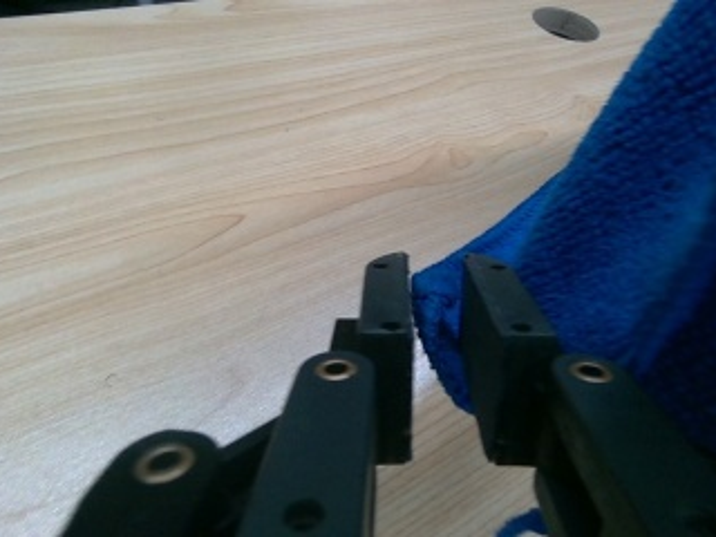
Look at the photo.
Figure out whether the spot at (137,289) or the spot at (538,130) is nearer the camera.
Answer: the spot at (137,289)
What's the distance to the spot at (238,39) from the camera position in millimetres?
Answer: 267 mm
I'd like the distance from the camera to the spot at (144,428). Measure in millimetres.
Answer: 137 mm
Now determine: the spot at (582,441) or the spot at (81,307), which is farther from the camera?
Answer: the spot at (81,307)
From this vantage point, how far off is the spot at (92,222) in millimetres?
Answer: 179 mm
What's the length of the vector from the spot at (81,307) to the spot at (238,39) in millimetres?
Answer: 177 mm
